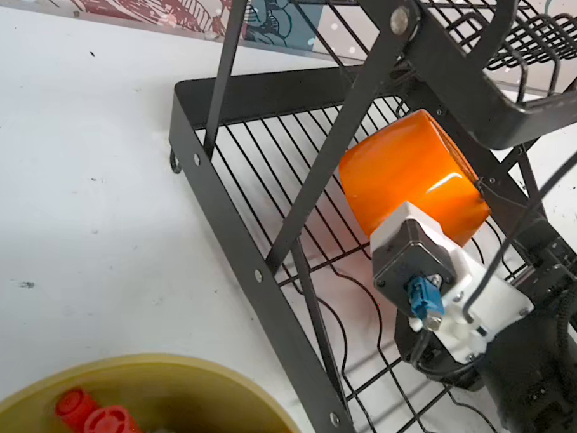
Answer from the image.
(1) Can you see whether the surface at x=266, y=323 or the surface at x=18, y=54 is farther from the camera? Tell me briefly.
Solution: The surface at x=18, y=54, it's more distant.
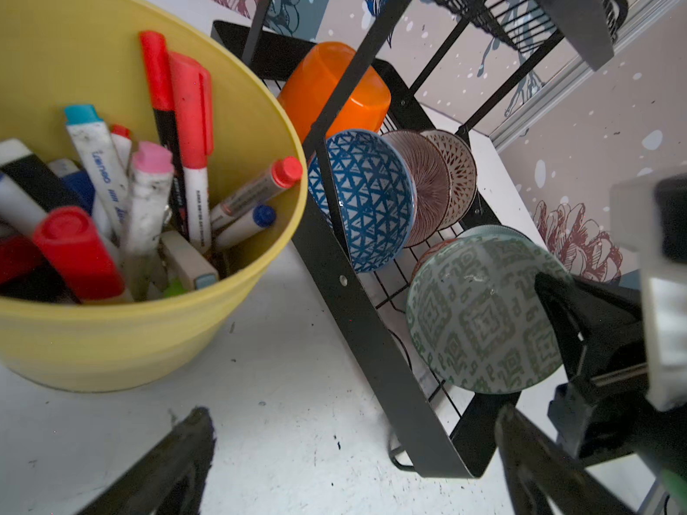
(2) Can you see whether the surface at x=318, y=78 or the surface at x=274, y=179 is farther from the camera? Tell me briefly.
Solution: The surface at x=318, y=78, it's more distant.
